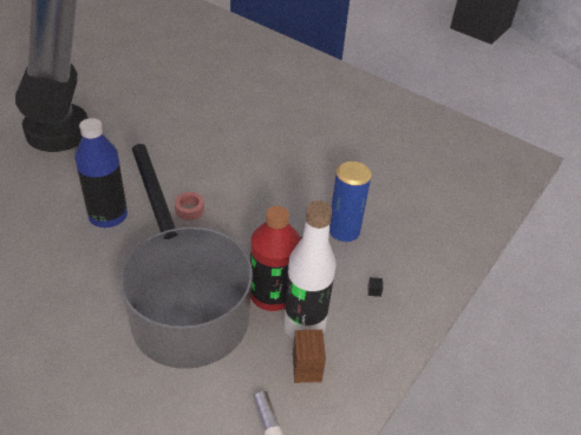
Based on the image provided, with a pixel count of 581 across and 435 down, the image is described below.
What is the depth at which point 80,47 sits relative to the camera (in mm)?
1383

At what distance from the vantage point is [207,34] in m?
1.458

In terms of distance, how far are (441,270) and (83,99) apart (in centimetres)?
76.6

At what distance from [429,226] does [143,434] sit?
55.4 cm

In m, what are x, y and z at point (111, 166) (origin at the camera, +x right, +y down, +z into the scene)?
(-0.264, -0.075, 0.937)

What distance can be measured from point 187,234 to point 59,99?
367 mm

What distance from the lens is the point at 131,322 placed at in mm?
824

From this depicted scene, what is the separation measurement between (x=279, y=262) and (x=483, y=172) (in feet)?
1.699

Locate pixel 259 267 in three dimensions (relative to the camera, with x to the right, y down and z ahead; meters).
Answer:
(-0.042, 0.067, 0.857)

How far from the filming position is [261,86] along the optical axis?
1321mm

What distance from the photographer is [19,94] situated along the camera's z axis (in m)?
1.050

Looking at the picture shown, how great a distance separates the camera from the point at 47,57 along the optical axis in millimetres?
1020

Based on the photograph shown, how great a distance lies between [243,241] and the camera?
1.009 meters

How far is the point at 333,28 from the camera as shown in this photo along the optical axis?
2329mm
